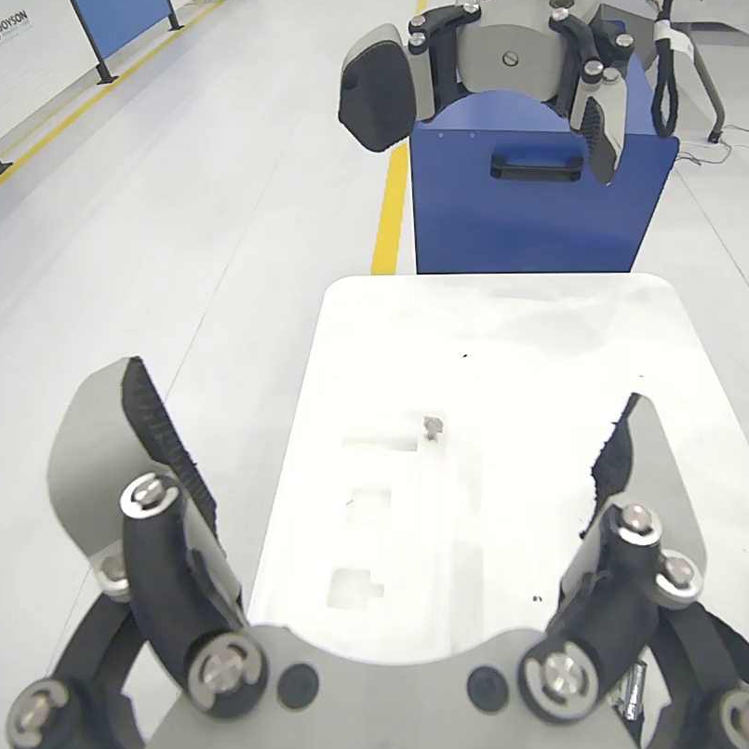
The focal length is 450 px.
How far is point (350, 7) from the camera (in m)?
4.099
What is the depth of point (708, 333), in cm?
147.0
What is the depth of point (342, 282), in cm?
81.0
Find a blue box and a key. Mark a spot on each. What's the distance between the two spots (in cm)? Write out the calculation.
Blue box: pixel (535, 203), depth ≈ 73.9 cm
Key: pixel (432, 426), depth ≈ 55.5 cm
Difference in the image plane ≈ 39.9 cm
Depth difference = 73.9 - 55.5 = 18.4 cm
Distance = √(difference in the image plane² + depth difference²) = √(39.9² + 18.4²) = 43.9 cm
